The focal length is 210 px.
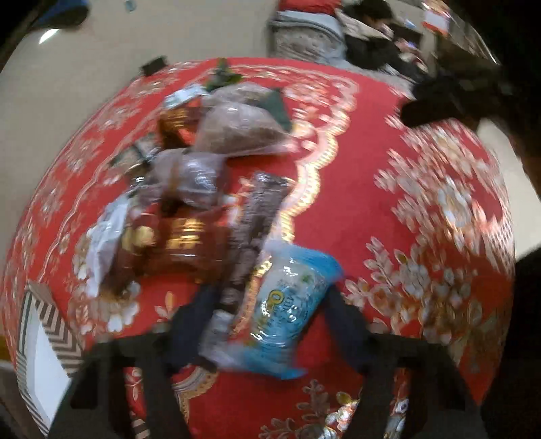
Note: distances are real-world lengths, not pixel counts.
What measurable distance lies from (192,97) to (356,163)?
0.218 metres

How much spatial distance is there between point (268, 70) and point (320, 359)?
0.372 meters

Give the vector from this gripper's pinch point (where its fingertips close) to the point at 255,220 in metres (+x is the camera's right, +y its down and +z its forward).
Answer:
(-0.008, -0.043, 0.008)

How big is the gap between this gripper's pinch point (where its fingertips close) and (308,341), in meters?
0.044

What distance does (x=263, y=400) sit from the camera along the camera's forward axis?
0.320 feet

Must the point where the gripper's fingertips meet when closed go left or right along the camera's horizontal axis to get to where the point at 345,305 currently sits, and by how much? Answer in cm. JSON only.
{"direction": "right", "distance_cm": 3.9}

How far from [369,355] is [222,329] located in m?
0.083

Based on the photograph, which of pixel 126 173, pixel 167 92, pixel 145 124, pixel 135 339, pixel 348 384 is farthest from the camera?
pixel 167 92

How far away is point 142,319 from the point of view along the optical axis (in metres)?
0.125

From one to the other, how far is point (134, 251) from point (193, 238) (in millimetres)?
45

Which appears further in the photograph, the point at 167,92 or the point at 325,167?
the point at 167,92

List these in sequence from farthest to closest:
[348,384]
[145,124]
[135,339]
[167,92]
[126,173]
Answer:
1. [167,92]
2. [145,124]
3. [126,173]
4. [348,384]
5. [135,339]

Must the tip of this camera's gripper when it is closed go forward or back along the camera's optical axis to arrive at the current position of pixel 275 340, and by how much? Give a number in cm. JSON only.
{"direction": "back", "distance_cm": 3.7}

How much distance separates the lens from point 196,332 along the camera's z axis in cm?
8.0

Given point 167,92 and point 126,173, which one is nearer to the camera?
point 126,173

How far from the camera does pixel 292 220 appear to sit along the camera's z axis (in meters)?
0.146

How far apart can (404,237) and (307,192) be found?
0.273 feet

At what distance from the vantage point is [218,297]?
4.62 inches

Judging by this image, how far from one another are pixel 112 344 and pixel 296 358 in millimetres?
100

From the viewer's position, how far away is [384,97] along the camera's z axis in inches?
8.28

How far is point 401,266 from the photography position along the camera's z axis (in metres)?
0.123

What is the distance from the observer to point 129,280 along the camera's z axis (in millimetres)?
136

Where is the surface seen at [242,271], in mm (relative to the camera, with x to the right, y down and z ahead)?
(-15, 24, 125)

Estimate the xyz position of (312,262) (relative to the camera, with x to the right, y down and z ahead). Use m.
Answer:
(0.025, 0.016, 0.112)

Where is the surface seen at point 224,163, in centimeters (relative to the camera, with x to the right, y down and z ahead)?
(-3.3, -5.3, 15.3)

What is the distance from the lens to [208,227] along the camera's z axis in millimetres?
123

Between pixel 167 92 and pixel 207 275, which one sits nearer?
pixel 207 275
